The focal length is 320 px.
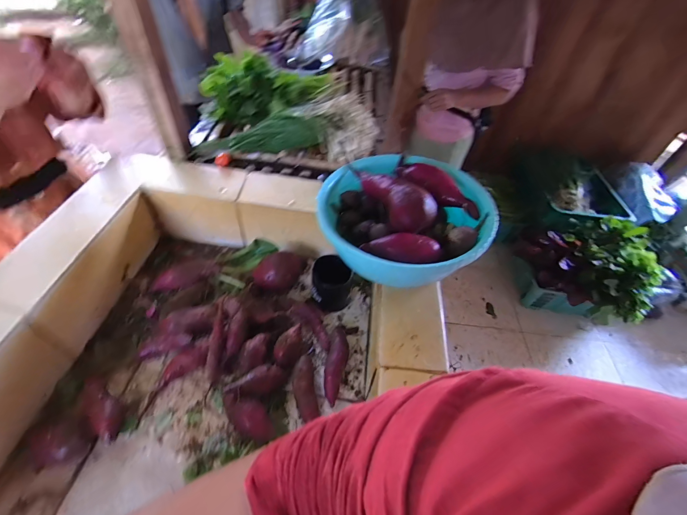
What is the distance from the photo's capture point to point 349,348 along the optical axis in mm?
621

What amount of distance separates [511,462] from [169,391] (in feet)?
1.812

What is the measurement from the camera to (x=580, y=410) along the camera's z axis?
0.497ft

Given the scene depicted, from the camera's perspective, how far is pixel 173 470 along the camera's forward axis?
48.1 centimetres

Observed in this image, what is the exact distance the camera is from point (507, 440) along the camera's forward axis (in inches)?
6.19

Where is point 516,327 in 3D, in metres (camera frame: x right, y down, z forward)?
(0.882, 0.355, 1.654)

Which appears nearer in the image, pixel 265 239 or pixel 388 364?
pixel 388 364

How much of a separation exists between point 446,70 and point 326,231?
3.426 ft

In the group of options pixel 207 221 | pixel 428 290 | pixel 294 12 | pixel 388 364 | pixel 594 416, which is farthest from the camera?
pixel 294 12

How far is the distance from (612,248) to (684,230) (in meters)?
0.731

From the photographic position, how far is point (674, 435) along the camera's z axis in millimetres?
131

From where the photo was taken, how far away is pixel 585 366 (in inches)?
60.48

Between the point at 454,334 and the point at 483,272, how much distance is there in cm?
51.2

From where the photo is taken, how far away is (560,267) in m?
1.518

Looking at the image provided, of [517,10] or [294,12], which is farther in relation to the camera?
[294,12]

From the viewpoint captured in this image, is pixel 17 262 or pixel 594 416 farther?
pixel 17 262

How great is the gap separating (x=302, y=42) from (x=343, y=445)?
146.8cm

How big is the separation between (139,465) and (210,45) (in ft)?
5.170

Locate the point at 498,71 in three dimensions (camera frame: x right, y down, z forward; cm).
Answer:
(51.6, -61.9, 107.9)

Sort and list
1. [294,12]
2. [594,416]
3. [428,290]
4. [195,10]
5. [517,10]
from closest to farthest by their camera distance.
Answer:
[594,416]
[428,290]
[517,10]
[195,10]
[294,12]

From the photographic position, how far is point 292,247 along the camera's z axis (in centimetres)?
73.4

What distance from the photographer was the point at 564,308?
5.375 feet

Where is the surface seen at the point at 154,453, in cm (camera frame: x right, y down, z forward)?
(-28.3, 29.3, 48.5)
